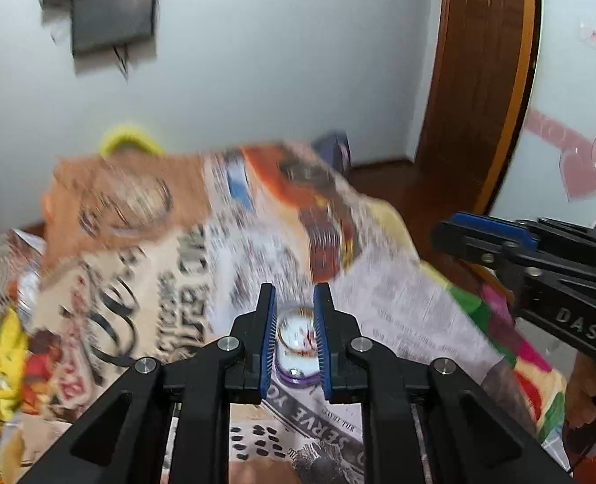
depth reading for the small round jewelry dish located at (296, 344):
291 mm
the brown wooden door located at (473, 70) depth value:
1271 mm
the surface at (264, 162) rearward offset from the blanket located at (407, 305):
364 mm
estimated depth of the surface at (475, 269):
1178 mm
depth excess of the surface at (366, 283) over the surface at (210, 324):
86 mm
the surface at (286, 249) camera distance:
412 mm
